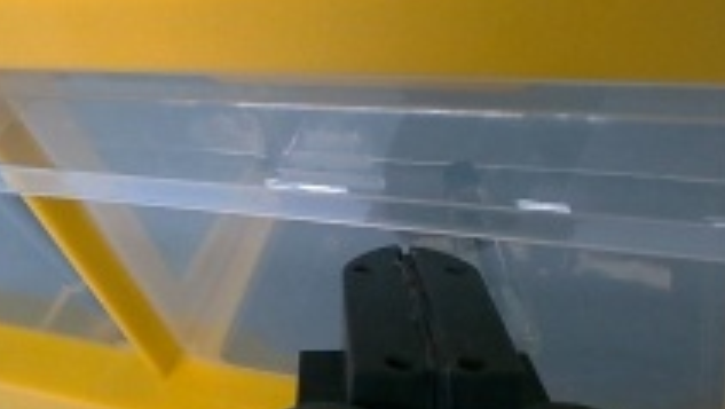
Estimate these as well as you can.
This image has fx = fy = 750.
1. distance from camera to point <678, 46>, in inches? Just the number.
2.6
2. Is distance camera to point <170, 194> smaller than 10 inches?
yes
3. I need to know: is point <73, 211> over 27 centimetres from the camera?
no
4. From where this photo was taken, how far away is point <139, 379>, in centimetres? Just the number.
15.9
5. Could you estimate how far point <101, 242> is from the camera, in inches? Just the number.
5.1
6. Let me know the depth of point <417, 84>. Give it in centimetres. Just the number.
8.4
